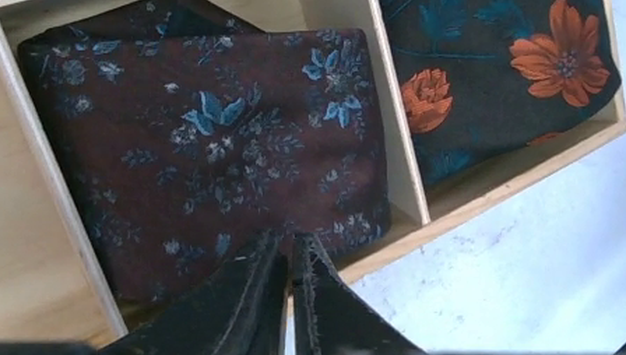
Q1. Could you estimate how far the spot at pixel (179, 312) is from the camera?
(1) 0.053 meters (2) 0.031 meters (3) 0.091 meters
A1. (3)

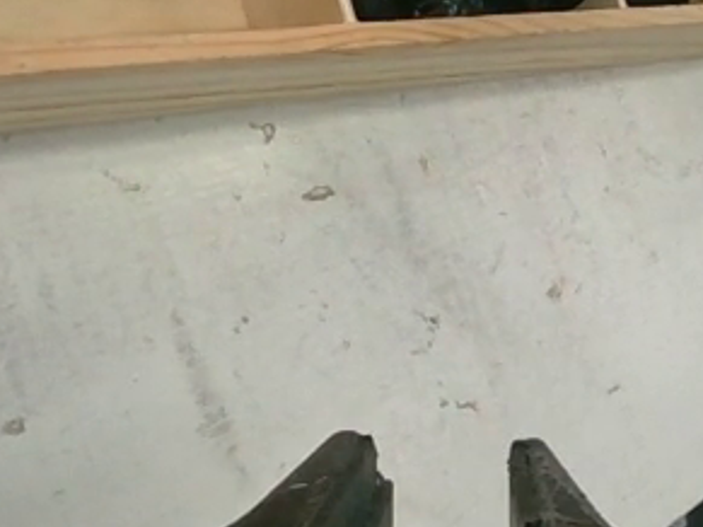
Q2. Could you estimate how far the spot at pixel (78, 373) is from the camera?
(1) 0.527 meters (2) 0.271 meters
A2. (2)

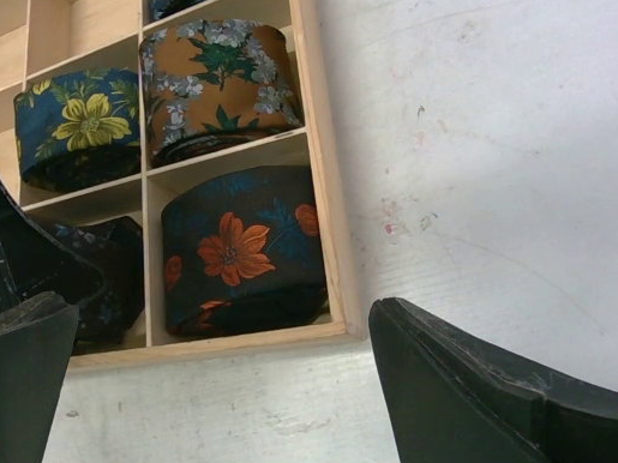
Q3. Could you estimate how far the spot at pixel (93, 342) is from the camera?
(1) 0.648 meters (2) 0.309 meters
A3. (2)

